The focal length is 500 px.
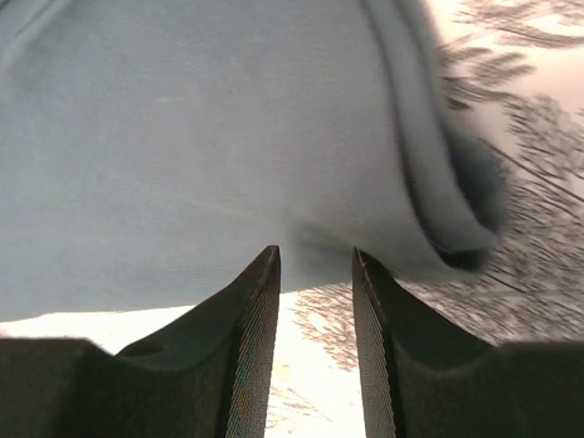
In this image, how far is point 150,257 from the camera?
0.23 m

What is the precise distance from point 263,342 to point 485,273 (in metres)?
0.06

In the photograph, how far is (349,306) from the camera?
0.17m

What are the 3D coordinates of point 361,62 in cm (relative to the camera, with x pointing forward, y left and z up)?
(12.1, -1.7, 3.9)

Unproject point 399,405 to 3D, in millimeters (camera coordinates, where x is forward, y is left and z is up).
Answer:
(62, -13, -23)

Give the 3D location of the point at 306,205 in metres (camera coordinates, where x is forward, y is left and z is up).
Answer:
(0.160, -0.005, 0.004)

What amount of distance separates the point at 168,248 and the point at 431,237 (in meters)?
0.12

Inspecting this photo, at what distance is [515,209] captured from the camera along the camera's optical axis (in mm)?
118

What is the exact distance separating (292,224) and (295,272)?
20mm

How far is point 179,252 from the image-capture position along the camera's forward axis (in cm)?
21.4

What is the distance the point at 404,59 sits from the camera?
11.3 cm

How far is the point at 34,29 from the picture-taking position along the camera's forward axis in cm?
16.5

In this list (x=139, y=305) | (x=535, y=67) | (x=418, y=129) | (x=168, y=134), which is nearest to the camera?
(x=535, y=67)

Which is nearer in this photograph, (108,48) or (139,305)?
(108,48)

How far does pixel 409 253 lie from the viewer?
0.14 metres

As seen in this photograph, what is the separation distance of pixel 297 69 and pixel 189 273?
0.12 meters

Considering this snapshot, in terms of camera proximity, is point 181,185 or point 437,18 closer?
point 437,18

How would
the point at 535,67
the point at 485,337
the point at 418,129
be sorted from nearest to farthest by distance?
the point at 535,67 < the point at 418,129 < the point at 485,337

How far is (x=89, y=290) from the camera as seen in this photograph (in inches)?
10.81

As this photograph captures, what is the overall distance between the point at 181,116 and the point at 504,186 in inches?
4.10

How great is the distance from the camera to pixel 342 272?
0.540 ft

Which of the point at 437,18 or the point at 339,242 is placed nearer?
the point at 437,18

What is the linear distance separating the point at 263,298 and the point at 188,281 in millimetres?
120
